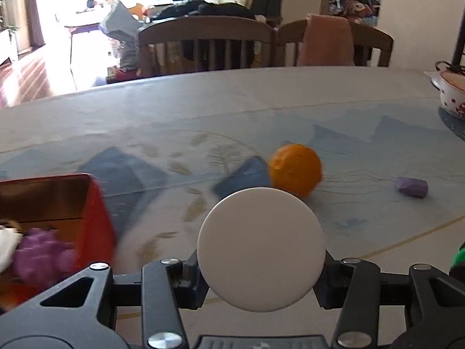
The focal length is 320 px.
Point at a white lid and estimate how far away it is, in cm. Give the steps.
Location: (260, 242)
Opposite edges: (205, 277), (318, 221)
Size in pixels = sqrt((318 - 205)**2 + (277 - 221)**2) = 126 px
Physical size ~ 4.2 cm
Depth = focal length * physical size / size in pixels = 320 * 4.2 / 126 = 10.7 cm
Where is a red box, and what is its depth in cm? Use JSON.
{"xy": [66, 203], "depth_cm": 26.2}
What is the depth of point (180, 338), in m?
0.060
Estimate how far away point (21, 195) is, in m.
0.243
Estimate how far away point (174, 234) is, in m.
0.287
